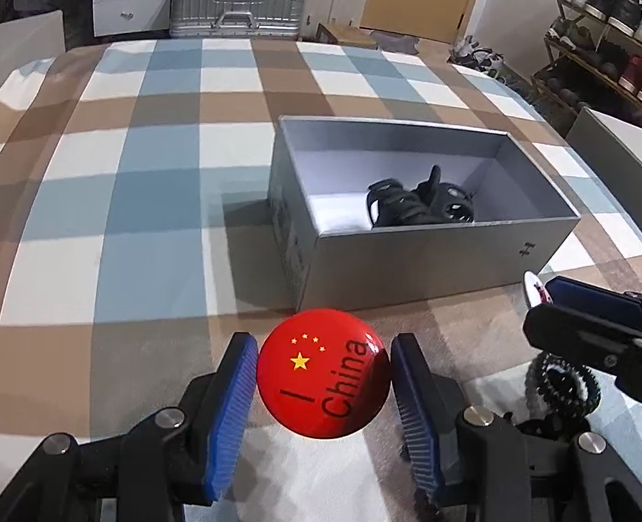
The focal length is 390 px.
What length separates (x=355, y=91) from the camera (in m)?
0.40

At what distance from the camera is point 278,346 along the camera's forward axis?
0.396 feet

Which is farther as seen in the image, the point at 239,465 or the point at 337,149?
the point at 337,149

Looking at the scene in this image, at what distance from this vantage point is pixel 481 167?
291mm

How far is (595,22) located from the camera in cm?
113.4

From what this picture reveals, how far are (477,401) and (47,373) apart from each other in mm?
225

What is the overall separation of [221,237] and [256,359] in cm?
13.0

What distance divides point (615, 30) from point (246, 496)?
174.0cm

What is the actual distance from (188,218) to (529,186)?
0.24 m

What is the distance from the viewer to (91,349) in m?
0.17

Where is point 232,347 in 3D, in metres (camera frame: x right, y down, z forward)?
(-0.025, 0.025, 0.108)

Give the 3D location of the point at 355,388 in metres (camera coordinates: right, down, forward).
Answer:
(0.010, 0.038, 0.113)

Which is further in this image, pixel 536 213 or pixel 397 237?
pixel 536 213

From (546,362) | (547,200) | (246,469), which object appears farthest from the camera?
(547,200)

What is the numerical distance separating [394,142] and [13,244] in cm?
26.5

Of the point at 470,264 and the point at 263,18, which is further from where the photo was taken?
the point at 263,18

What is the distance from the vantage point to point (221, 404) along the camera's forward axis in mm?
83

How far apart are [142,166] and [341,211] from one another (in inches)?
5.98

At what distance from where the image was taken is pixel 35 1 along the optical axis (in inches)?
42.53

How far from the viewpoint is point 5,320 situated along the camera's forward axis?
0.540 ft

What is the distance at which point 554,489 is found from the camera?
0.06 m

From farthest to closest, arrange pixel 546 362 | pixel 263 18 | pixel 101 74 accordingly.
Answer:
1. pixel 263 18
2. pixel 101 74
3. pixel 546 362

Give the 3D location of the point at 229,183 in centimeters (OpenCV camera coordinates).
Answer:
(-6.4, -5.4, 26.7)
